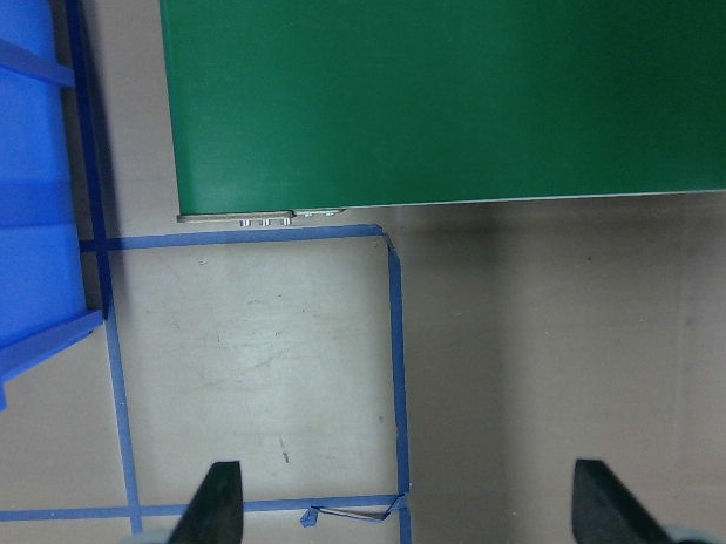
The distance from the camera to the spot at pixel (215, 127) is three hundred sixty-seven millimetres.
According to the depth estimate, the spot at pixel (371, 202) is three hundred seventy-two millimetres from the camera.
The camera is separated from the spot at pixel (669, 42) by three hundred fifty-six millimetres.
